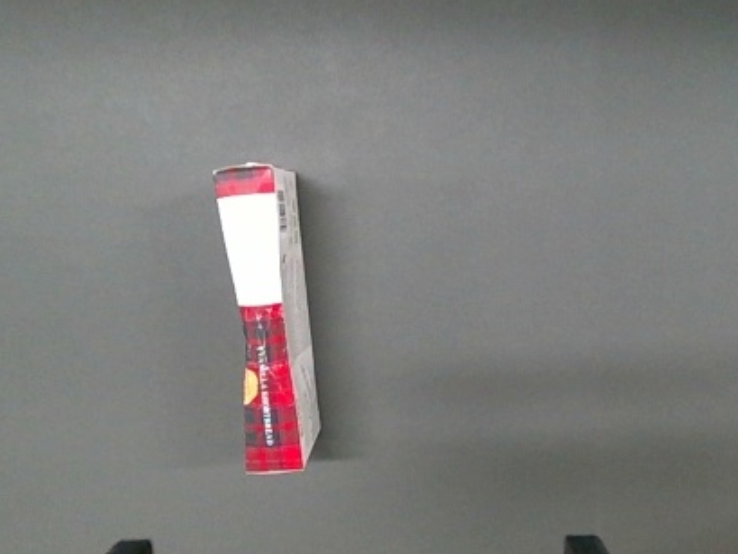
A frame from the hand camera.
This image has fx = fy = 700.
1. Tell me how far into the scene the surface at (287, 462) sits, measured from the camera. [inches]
approx. 19.5 in
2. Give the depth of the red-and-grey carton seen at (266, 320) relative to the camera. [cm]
approx. 46.8 cm
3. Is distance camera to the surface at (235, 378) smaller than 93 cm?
yes
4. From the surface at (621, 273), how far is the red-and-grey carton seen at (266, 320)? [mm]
approx. 266 mm
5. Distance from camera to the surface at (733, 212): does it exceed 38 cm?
yes
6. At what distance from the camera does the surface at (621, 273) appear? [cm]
approx. 52.0 cm
